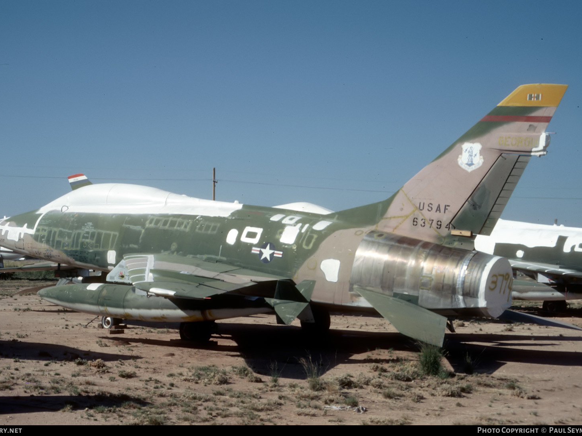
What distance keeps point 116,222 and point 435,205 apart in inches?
388

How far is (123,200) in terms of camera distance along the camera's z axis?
1744 centimetres

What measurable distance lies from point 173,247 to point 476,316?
8523mm

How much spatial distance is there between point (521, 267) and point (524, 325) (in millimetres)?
3433

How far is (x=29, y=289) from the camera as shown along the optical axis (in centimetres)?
1970

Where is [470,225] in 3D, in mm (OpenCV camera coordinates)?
(4129, 180, 12312)

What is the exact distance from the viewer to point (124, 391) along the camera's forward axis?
924 centimetres

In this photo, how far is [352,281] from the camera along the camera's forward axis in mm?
12648

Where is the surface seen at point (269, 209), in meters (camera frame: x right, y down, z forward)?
(-0.61, -0.25, 15.45)

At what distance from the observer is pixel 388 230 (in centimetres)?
1327

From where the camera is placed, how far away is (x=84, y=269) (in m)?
23.2

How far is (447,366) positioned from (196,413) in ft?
21.8

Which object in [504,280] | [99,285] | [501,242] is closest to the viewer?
[504,280]

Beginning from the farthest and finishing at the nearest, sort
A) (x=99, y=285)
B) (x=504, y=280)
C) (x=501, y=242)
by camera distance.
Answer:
1. (x=501, y=242)
2. (x=99, y=285)
3. (x=504, y=280)

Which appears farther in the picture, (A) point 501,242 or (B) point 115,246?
(A) point 501,242

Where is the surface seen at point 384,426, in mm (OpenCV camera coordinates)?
(1332, 2964, 7606)

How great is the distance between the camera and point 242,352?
13.8 meters

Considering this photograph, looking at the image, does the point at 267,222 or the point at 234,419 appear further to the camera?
the point at 267,222

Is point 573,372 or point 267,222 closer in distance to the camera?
point 573,372

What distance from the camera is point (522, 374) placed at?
11590 millimetres

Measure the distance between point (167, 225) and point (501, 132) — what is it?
9.53m

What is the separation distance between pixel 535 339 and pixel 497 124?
324 inches

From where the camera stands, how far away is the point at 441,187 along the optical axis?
12726mm
